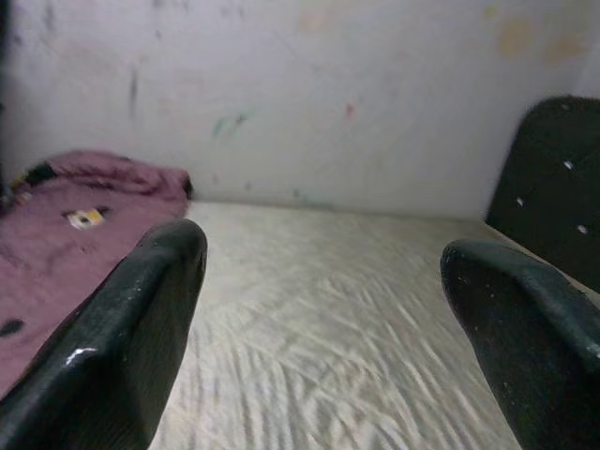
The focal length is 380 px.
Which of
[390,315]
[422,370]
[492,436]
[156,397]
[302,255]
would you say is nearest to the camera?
[156,397]

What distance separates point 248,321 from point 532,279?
0.789 meters

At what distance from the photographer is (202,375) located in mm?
664

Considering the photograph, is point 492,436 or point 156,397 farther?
point 492,436

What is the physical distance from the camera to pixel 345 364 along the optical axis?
29.08 inches

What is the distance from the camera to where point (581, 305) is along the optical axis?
0.211ft

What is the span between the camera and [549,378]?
0.210ft

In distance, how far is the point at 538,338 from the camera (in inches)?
2.60

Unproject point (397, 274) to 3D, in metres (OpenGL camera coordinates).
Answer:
(0.278, -0.152, -1.117)

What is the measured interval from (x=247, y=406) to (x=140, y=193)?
2.832 feet

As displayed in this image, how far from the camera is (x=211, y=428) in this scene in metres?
0.573

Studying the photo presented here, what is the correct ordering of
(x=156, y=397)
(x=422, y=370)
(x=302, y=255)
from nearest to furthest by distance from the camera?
1. (x=156, y=397)
2. (x=422, y=370)
3. (x=302, y=255)

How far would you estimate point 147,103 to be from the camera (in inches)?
49.91

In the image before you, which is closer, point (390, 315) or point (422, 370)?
point (422, 370)

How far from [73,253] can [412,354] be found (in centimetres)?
81.2

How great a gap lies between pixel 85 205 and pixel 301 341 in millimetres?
785

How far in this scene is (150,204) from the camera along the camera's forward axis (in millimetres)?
1203

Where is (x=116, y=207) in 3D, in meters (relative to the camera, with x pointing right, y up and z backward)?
(-0.558, 0.044, -1.146)

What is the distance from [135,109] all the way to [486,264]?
1380 mm

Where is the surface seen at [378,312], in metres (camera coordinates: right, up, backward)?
(0.183, -0.217, -0.916)

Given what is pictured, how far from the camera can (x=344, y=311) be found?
2.949ft

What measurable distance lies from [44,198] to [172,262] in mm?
1297

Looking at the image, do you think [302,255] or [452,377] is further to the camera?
[302,255]
